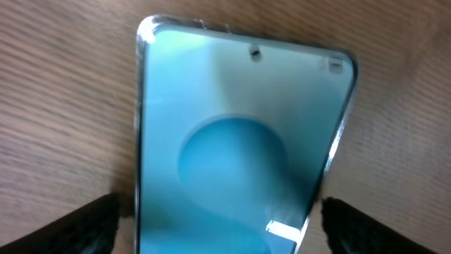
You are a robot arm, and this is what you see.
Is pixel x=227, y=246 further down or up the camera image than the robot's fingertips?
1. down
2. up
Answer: 1.
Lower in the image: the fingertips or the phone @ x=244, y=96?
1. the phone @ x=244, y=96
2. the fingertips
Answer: 2.
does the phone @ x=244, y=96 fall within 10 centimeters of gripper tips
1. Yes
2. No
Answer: 1.
